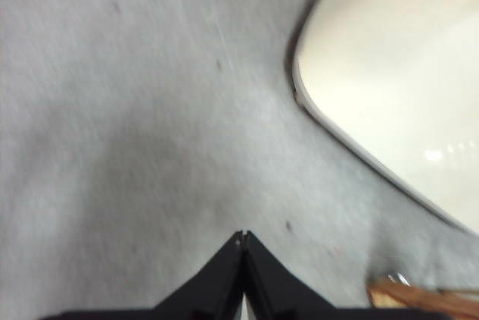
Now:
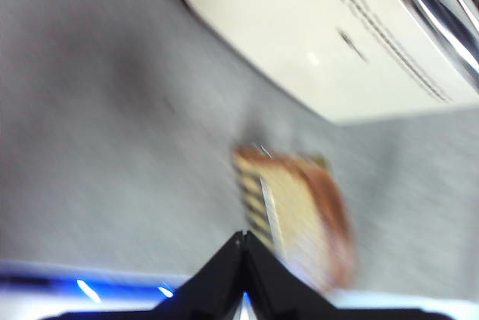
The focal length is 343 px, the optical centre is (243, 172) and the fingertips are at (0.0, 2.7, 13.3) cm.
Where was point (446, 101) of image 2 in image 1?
out of view
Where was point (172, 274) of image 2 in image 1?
out of view
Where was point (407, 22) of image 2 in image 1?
out of view
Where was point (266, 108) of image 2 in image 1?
[398, 222]
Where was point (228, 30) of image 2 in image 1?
[347, 128]
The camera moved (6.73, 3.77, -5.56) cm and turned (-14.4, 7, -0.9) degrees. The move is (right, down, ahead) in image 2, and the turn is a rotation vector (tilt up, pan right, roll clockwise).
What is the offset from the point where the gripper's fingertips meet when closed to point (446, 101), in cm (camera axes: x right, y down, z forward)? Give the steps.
In image 1: out of view, so can't triangulate
Depth by eye ≈ 26.9 cm
Right of the camera = (x - centre x) * depth / focal length = (446 - 243) * 26.9 / 343 = 15.9 cm
Down from the camera = (y - centre y) * depth / focal length = (101 - 172) * 26.9 / 343 = -5.6 cm
From the fingertips = (right, down, depth) - fingertips = (15.9, -5.6, 26.9) - (0.0, 2.7, 13.3) = (15.9, -8.3, 13.6) cm
Between the fingers? no
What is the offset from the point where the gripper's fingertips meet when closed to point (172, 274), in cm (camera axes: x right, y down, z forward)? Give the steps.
In image 1: out of view, so can't triangulate
Depth by eye ≈ 30.8 cm
Right of the camera = (x - centre x) * depth / focal length = (172 - 243) * 30.8 / 343 = -6.4 cm
Down from the camera = (y - centre y) * depth / focal length = (274 - 172) * 30.8 / 343 = 9.2 cm
From the fingertips = (right, down, depth) - fingertips = (-6.4, 9.2, 30.8) - (0.0, 2.7, 13.3) = (-6.4, 6.5, 17.5) cm
Between the fingers? no
